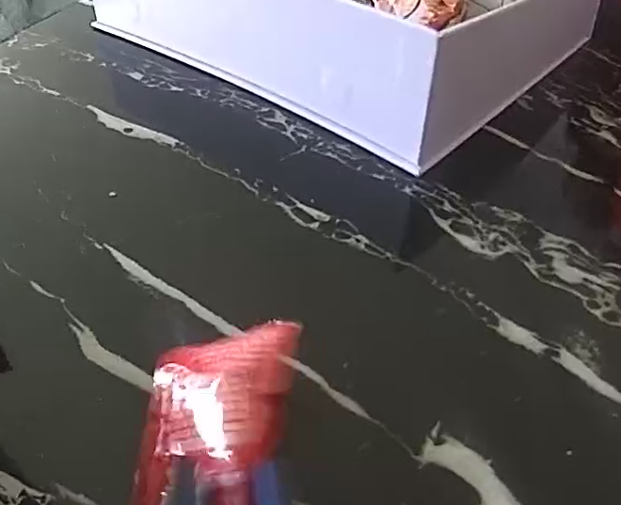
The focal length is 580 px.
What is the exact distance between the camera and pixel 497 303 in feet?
0.59

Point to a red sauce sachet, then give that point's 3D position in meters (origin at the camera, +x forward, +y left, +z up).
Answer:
(223,424), at (0.127, 0.019, -0.039)

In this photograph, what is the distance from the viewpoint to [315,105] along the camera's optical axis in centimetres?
23.8

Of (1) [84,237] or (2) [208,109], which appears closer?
(1) [84,237]

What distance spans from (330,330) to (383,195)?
66mm

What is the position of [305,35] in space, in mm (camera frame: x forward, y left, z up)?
(218, 0, 86)

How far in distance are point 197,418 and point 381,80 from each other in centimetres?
13.9

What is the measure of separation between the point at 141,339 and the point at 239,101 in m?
0.13

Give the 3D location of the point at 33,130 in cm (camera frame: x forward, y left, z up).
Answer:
(24.0, 12.4, 5.9)

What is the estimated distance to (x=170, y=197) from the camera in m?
0.21

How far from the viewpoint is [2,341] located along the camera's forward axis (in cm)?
16.0

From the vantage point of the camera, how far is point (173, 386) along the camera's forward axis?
5.53 inches

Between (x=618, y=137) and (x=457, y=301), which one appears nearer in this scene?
(x=457, y=301)

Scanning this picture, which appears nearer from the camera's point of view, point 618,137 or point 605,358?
point 605,358

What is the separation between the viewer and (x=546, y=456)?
0.468 feet

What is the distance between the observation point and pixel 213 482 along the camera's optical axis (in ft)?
0.39

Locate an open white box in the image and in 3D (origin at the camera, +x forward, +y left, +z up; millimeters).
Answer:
(326, 67), at (222, -8, 73)

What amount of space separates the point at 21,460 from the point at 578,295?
181mm

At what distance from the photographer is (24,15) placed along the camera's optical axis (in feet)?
2.45
